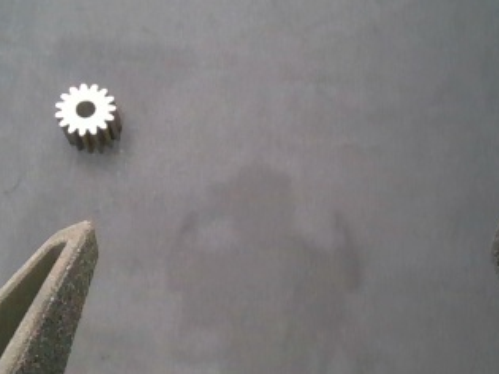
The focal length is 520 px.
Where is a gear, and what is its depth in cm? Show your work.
Pixel: (87, 114)
Edge pixels: (72, 89), (108, 145)
Size in the image = sqrt((108 - 72)**2 + (145 - 89)**2) = 67 px
True size ~ 4.6 cm
Depth = focal length * true size / size in the image = 520 * 4.6 / 67 = 35.7 cm
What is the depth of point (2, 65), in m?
0.401
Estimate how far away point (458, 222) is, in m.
0.385
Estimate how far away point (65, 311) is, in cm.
10.5
